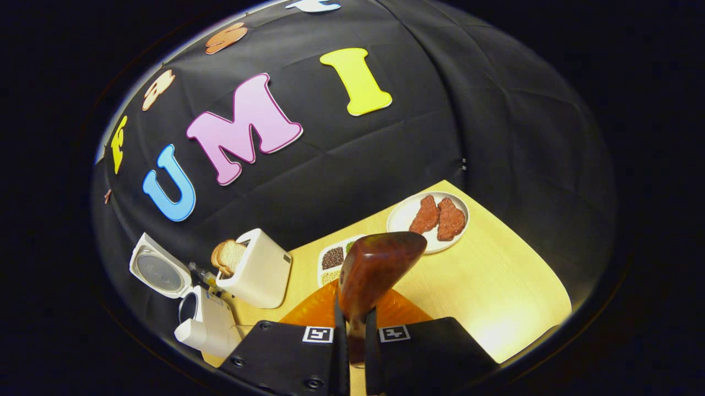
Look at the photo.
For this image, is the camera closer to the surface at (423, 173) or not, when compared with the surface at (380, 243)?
No.
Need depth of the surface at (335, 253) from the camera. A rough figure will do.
46 cm.
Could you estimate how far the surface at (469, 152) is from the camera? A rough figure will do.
64 cm.
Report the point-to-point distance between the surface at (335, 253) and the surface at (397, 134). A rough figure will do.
49 cm.
